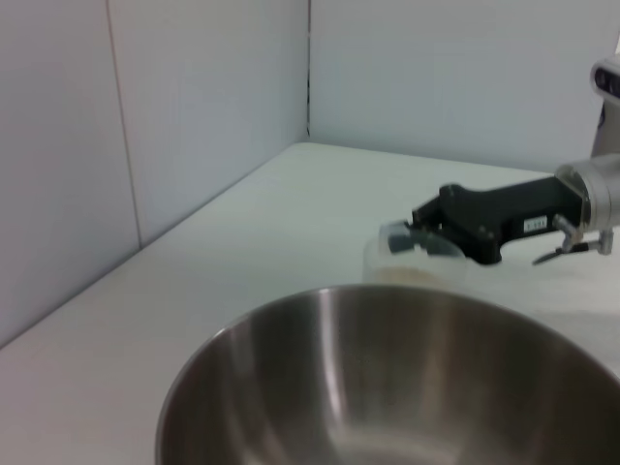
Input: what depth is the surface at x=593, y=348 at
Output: Around 44.5 cm.
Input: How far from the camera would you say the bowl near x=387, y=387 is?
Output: The bowl near x=387, y=387 sits about 36.5 cm away.
